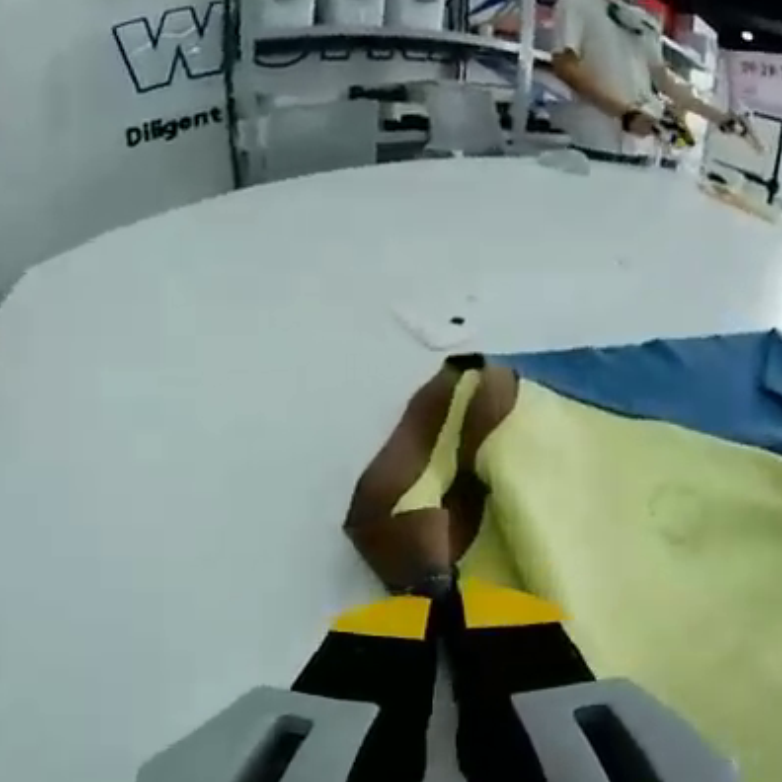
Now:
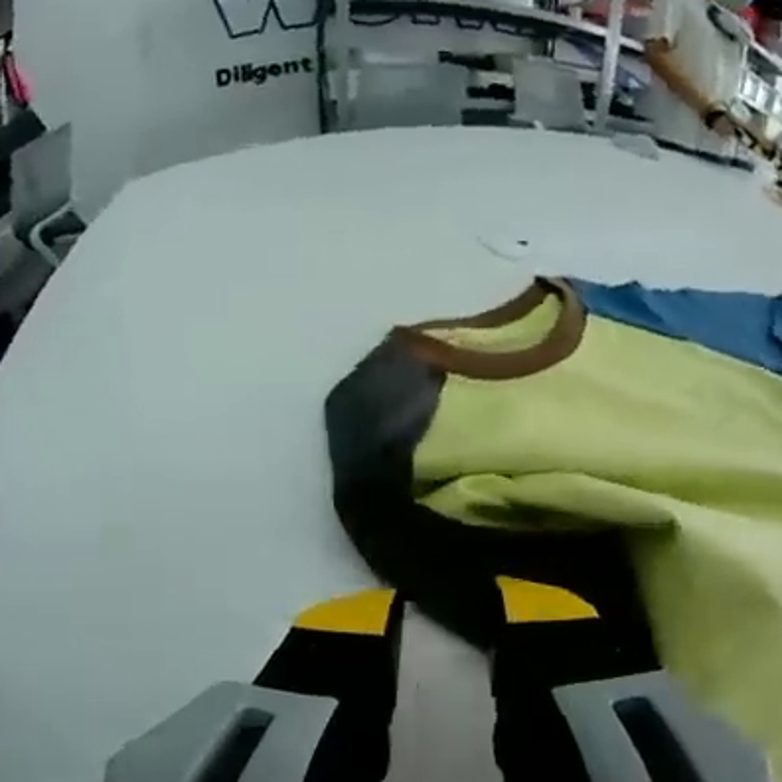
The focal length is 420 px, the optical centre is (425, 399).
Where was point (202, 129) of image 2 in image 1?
[116, 193]
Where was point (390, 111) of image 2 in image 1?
[301, 156]
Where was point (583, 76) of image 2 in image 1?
[498, 95]
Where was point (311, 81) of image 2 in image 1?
[221, 132]
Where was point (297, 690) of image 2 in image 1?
on the gripper
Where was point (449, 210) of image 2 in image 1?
[355, 283]
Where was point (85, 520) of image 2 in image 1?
out of view
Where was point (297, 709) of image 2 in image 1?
on the gripper
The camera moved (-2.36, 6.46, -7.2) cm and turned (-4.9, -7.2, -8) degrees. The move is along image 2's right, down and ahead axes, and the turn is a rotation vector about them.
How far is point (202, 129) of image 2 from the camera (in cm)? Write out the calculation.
In image 1: (116, 193)
Lens distortion: too large to triangulate
Depth by eye ≈ 165.6 cm
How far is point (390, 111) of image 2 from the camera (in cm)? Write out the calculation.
In image 1: (301, 156)
Lens distortion: too large to triangulate
Depth by eye ≈ 144.0 cm
